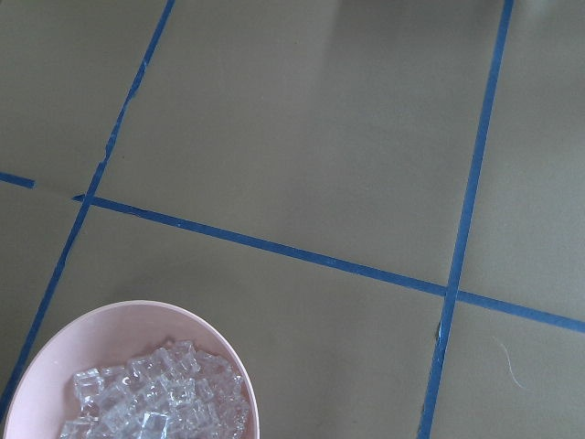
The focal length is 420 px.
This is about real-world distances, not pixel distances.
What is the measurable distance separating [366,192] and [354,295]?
10.9 centimetres

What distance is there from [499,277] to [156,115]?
0.411 m

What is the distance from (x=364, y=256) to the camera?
0.430 metres

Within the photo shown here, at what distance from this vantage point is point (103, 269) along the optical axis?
0.454 metres

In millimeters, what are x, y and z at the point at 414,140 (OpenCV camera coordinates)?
(130, -84, 456)

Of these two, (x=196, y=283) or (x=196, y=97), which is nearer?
(x=196, y=283)

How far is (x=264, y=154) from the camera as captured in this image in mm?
470

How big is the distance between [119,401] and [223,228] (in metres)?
0.189

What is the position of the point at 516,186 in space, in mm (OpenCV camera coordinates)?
(229, -33, 433)

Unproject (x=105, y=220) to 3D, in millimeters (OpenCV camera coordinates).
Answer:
(-208, 3, 468)

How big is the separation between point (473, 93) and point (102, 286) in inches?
17.76

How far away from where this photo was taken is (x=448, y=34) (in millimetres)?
485

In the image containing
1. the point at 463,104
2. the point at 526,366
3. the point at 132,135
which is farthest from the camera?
the point at 132,135

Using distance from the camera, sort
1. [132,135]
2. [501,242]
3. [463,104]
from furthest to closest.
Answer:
[132,135] > [463,104] > [501,242]

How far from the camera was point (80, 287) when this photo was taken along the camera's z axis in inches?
17.77

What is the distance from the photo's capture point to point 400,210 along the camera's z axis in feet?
1.438

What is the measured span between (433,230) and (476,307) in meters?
0.084

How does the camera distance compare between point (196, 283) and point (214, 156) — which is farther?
point (214, 156)

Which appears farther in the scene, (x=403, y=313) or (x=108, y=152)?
(x=108, y=152)

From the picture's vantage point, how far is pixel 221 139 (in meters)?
0.479

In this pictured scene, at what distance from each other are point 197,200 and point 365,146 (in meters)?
0.192

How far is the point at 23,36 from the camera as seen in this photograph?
54.6cm

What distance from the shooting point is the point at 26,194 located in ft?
1.596
